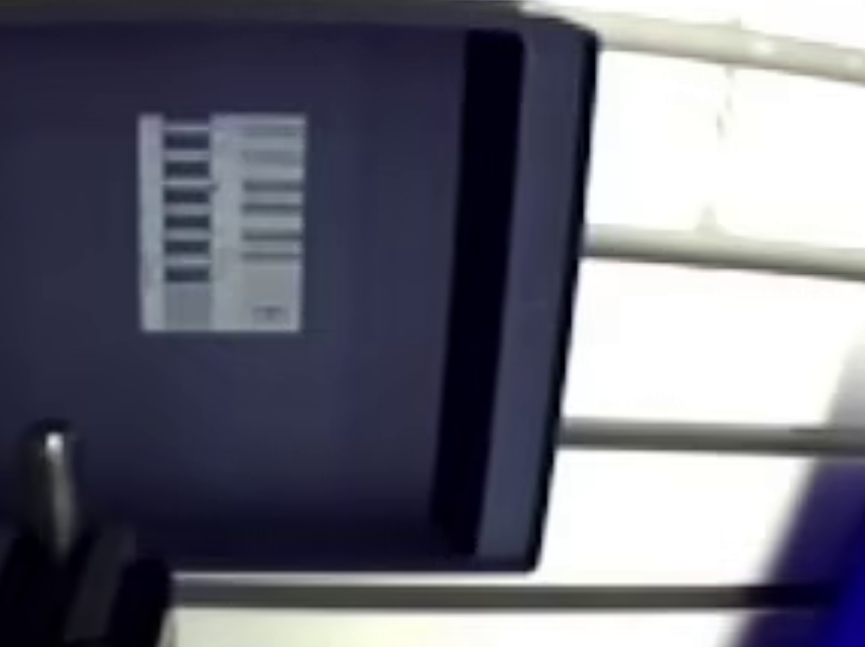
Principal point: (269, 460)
Estimate where the white label is relative to the camera in 3D, returning x, y, z in cm with axes x right, y down, z forward. (-1.0, -6.5, 24.5)
